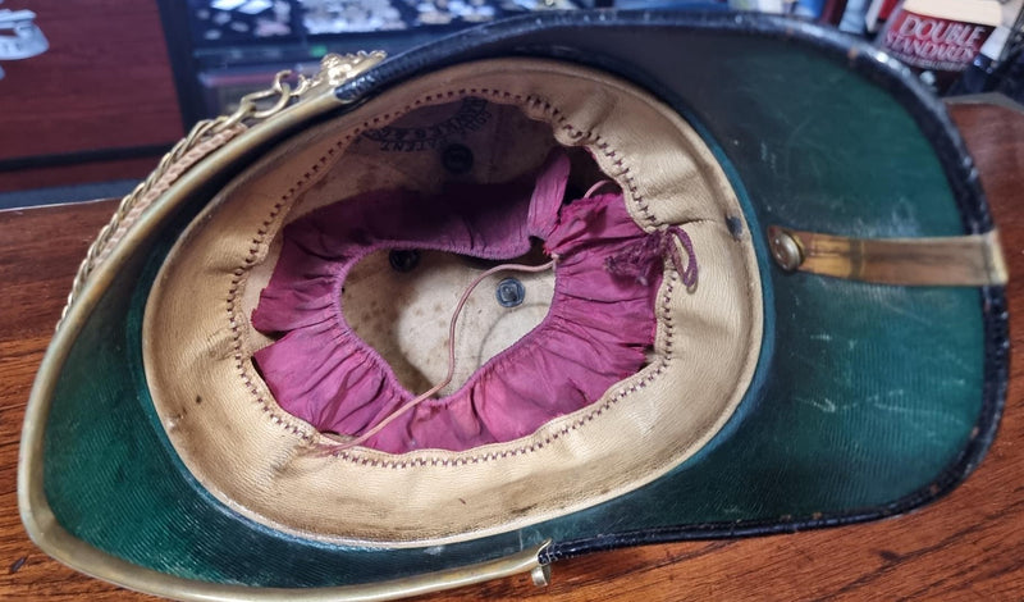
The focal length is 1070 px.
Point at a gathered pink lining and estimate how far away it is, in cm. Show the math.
Location: (513, 377)
Opposite edges: (256, 354), (694, 265)
Span in the image = √((694 - 256)² + (354 - 265)²) = 447 px
True span ≈ 18.0 cm
Depth = focal length · true span / span in the image = 1070 · 18.0 / 447 = 43.1 cm
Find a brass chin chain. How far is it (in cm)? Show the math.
Location: (209, 144)
Opposite edges: (58, 323), (380, 51)
Span in the image = √((380 - 58)² + (323 - 51)²) = 422 px
True span ≈ 12.5 cm
Depth = focal length · true span / span in the image = 1070 · 12.5 / 422 = 31.7 cm
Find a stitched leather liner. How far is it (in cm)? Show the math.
Location: (481, 475)
Opposite edges: (159, 404), (753, 255)
Span in the image = √((753 - 159)² + (404 - 255)²) = 612 px
True span ≈ 21.7 cm
Depth = focal length · true span / span in the image = 1070 · 21.7 / 612 = 37.9 cm
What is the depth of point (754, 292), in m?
0.35
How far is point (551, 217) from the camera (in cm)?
42.9
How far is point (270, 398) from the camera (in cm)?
39.4
